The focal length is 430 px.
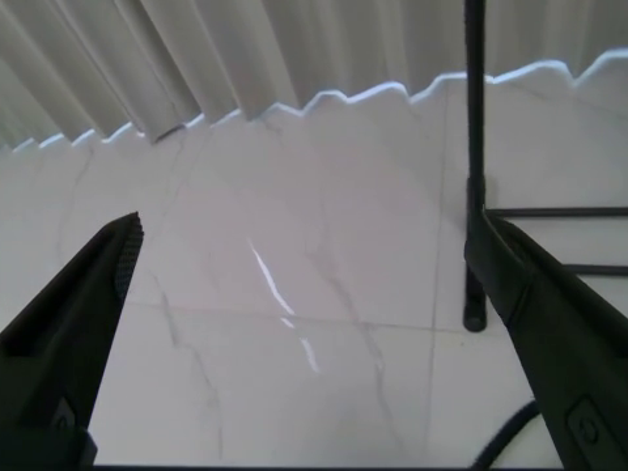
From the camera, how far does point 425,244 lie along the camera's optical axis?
0.982 m

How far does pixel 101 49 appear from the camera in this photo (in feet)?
4.439

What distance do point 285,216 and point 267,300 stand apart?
0.851 ft

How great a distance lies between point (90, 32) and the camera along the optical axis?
4.334 ft

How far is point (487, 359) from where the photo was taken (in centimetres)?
79.4

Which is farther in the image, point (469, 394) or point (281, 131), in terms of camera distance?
point (281, 131)

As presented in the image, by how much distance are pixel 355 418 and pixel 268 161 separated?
802 millimetres

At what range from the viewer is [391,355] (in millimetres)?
842

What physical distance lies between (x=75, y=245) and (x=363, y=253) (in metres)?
0.935

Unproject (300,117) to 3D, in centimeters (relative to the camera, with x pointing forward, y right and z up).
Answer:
(141.1, -4.8, 39.1)

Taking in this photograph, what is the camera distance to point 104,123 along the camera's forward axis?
1.636 m

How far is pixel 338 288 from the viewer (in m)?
0.968

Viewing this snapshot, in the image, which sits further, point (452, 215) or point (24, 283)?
point (24, 283)

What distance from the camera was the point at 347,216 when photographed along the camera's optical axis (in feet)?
3.598

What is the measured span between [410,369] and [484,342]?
5.68 inches

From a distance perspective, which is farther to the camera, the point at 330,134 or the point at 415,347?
the point at 330,134

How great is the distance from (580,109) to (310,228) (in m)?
0.735

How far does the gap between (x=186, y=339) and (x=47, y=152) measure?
1.293 m

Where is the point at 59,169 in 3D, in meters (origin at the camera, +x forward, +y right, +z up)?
(1.630, -1.033, 0.270)

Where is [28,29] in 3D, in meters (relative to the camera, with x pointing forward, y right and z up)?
(1.352, -0.974, 0.706)

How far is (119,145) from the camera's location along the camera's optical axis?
161.3 cm

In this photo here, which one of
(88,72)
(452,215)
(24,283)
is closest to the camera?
(452,215)

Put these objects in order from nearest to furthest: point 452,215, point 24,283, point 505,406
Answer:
point 505,406
point 452,215
point 24,283
